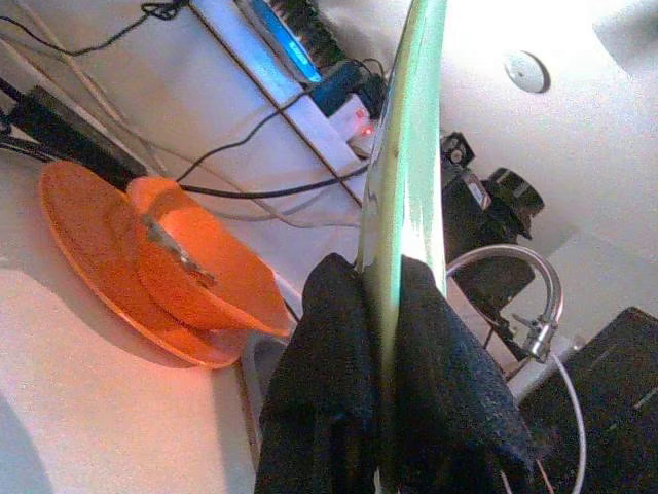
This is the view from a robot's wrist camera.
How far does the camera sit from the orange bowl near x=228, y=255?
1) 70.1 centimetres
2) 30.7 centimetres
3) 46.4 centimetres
3) 46.4 centimetres
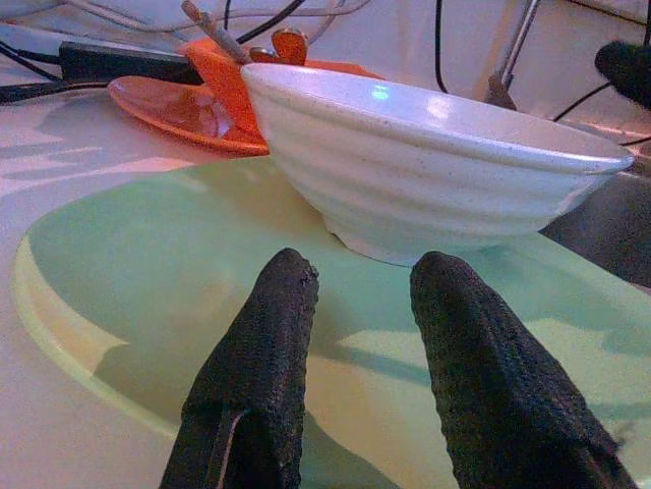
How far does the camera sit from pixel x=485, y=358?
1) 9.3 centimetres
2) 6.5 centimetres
2) 6.5 centimetres
